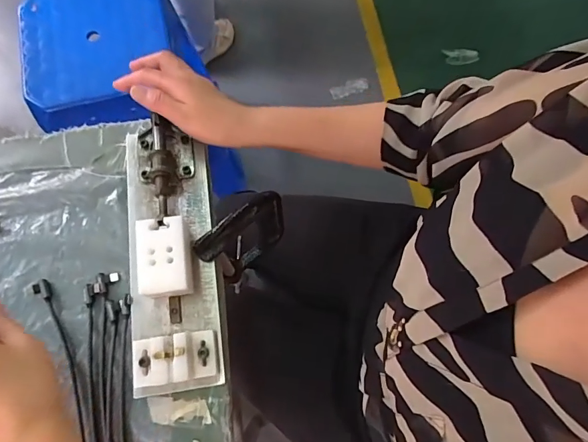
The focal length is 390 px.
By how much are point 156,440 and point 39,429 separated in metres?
0.109

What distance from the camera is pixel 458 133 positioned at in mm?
363

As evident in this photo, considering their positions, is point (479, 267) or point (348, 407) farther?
point (348, 407)

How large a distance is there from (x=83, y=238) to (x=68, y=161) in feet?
0.306

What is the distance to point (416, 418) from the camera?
0.863 feet

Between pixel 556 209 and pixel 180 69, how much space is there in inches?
14.10

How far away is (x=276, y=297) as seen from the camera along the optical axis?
1.940ft

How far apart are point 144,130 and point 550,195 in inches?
15.11

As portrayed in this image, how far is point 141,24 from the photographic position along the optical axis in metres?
0.851

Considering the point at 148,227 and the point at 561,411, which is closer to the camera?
the point at 561,411

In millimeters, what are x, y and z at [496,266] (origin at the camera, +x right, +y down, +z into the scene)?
(128, 29, 248)

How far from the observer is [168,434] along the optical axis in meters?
0.353

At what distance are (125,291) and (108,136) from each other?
0.176 metres

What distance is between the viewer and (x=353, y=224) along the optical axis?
604 millimetres

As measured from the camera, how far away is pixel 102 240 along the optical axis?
406 mm

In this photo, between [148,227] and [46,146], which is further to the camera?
[46,146]

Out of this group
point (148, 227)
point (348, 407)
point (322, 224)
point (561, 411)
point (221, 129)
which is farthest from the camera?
point (322, 224)

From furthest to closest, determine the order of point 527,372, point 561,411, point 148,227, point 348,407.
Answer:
point 348,407
point 148,227
point 527,372
point 561,411

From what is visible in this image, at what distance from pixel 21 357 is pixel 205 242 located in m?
0.164

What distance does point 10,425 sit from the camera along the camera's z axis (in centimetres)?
26.6

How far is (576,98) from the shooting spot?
0.818ft

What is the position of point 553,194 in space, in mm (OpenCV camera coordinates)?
(156, -16, 235)

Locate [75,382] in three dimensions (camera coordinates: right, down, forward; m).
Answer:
(-0.203, 0.150, 0.368)
